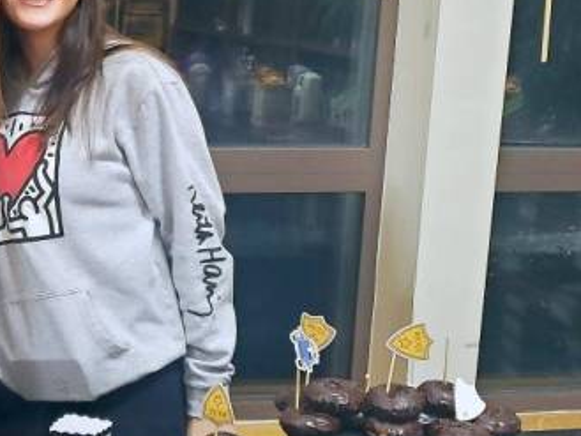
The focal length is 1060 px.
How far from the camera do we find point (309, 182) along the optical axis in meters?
2.44

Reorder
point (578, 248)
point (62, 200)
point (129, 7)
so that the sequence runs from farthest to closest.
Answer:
point (578, 248) → point (129, 7) → point (62, 200)

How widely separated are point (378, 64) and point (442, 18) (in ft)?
0.64

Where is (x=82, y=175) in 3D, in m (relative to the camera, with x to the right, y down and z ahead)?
(-0.33, -0.07, 1.65)

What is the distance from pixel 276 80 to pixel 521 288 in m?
0.84

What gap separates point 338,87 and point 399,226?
0.35 m

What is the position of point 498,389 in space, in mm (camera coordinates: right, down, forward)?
(516, 426, 2754)

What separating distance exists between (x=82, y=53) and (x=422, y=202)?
993mm

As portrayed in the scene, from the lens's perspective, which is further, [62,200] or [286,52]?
[286,52]

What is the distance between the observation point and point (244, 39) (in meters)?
2.38

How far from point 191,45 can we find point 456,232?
0.73 m

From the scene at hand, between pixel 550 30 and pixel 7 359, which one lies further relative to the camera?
pixel 550 30

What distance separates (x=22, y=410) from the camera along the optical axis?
1752mm

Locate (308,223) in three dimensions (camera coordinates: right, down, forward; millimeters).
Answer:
(40, 12, 2526)

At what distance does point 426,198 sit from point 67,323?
1.01 meters

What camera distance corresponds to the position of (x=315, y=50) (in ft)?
8.00

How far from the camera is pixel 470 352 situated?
254 cm

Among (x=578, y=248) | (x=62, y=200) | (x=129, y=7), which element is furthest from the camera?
(x=578, y=248)

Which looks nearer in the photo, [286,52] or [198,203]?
[198,203]

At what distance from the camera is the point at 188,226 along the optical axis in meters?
1.71

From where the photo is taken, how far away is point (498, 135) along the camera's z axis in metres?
2.45

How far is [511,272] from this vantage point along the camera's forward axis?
271 centimetres

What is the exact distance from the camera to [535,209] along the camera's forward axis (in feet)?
8.73
